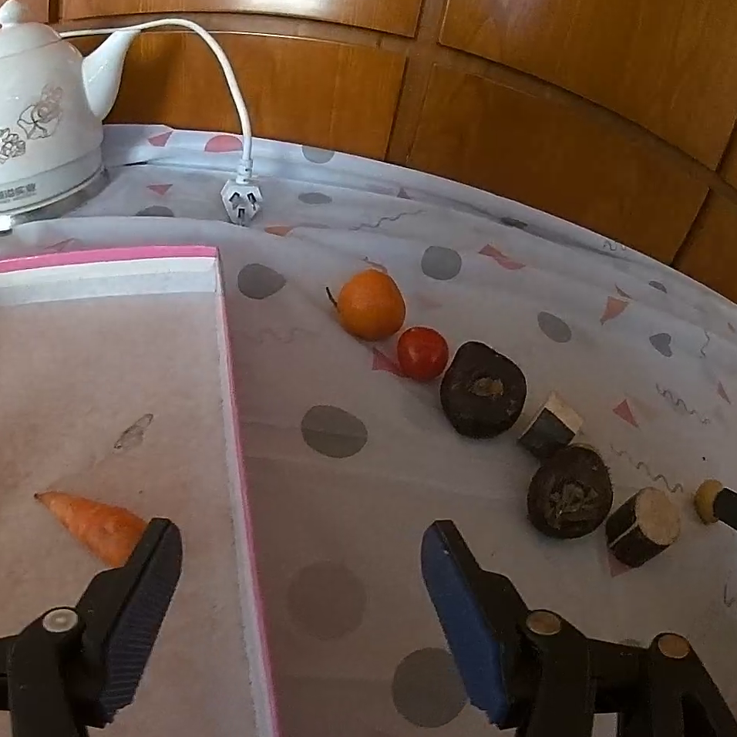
the white kettle at pixel [18, 146] ↔ the pink-rimmed tray at pixel [79, 373] distance (inches) ... 8
camera depth of the pink-rimmed tray (inches) ... 9
deeper object, the carrot vs the orange at pixel [370, 304] ... orange
sensor-to-white kettle distance (inches) ... 11
